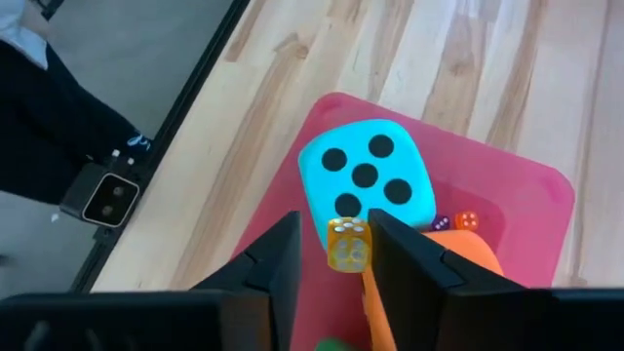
(1) How wide should I open the fingers to get around the tiny yellow die at (349, 240)?
Solution: I'd say 0.013 m.
(2) How far apart, point to point, are the pink tray at (488, 181) and the teal die at (363, 170)?
Solution: approx 0.139 m
(3) How far from the camera would you say the teal die at (363, 170) is?
Solution: The camera is 0.208 m from the teal die at (363, 170).
(4) Work out which of the tiny yellow die at (349, 240) and the pink tray at (488, 181) is closer to the camera.
Solution: I'd say the tiny yellow die.
